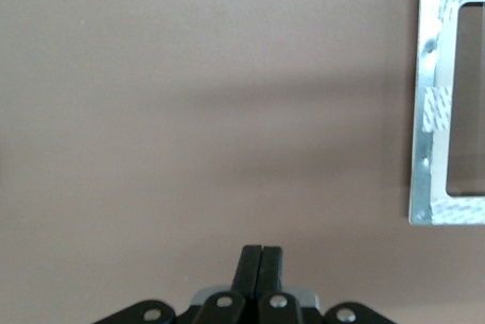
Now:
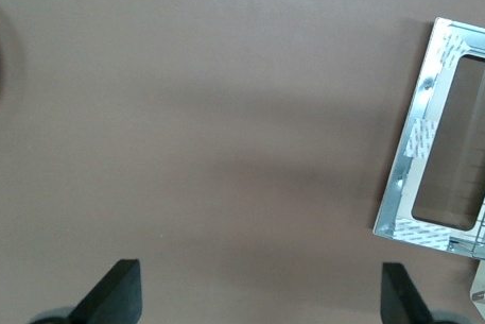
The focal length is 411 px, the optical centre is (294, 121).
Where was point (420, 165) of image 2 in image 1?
[443, 137]
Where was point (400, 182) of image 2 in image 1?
[426, 161]
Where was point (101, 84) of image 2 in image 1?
[78, 136]
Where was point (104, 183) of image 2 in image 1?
[111, 239]
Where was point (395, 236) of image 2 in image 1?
[434, 221]
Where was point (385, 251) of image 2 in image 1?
[428, 238]
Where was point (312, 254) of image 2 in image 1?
[350, 259]
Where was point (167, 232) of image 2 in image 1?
[190, 273]
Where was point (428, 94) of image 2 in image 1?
[433, 57]
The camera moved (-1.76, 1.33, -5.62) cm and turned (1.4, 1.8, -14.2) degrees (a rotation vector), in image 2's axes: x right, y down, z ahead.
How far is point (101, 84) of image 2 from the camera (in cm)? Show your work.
Match in image 1: (78, 136)
Lens distortion: small
With the camera's turn undone = (78, 136) rotated by (-1.4, -1.8, 14.2) degrees = (63, 90)
Disparity in x = 63 − 101 = -38 px
Pixels from centre = 63 − 294 = -231 px
Depth = (focal length × move right − pixels from centre × move ahead) ÷ disparity = (411 × (-1.76) − (-231) × (-5.62)) ÷ (-38) = (-723.36 − 1298.22) ÷ (-38) = -2021.58 ÷ (-38) = 53.2 cm
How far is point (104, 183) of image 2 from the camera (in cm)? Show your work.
Match in image 1: (111, 239)
Lens distortion: small
With the camera's turn undone = (111, 239) rotated by (-1.4, -1.8, 14.2) degrees = (69, 200)
Disparity in x = 69 − 104 = -35 px
Pixels from centre = 69 − 294 = -225 px
Depth = (focal length × move right − pixels from centre × move ahead) ÷ disparity = (411 × (-1.76) − (-225) × (-5.62)) ÷ (-35) = (-723.36 − 1264.5) ÷ (-35) = -1987.86 ÷ (-35) = 56.8 cm
